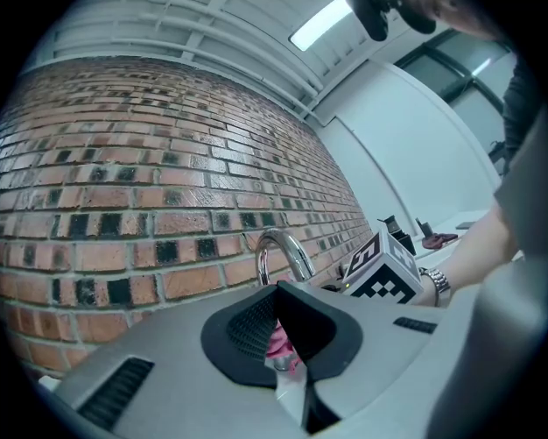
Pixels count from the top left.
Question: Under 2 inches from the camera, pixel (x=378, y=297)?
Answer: Nope.

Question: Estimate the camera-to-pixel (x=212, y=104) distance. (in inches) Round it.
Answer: 19 inches.

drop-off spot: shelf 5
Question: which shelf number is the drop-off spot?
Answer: shelf 5

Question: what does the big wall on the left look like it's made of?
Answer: it looks like it's made of bricks.

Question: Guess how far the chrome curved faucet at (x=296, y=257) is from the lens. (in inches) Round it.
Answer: 5 inches.

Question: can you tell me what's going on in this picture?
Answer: it's a fisheye view over a gripper in a room, with a shiny curved pipe like a faucet up ahead, a big wall beside it and someone's arm with a watch on the right.

